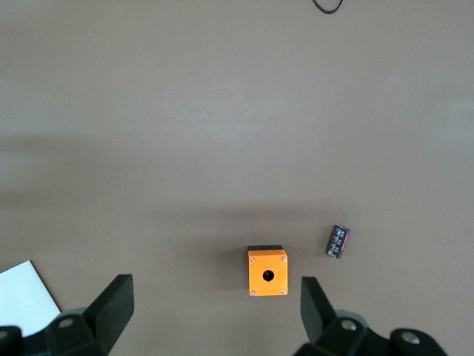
[INFO] L/R of the orange box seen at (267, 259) w.r.t. gripper: right
[INFO] the orange box observed depth (cm): 53
